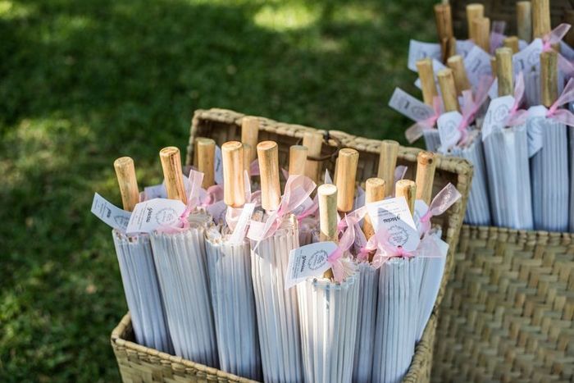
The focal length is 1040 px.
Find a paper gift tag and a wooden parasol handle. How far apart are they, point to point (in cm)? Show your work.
Paper gift tag: at (154, 215), depth ≈ 136.9 cm
Wooden parasol handle: at (269, 175), depth ≈ 134.0 cm
Gap in the image plane ≈ 16.0 cm
Depth gap = 136.9 − 134.0 = 2.9 cm
Distance = √(gap in the image plane² + depth gap²) = √(16.0² + 2.9²) = 16.3 cm
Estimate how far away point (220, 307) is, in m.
1.399
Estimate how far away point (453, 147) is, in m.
1.563
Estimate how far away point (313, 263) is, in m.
1.287
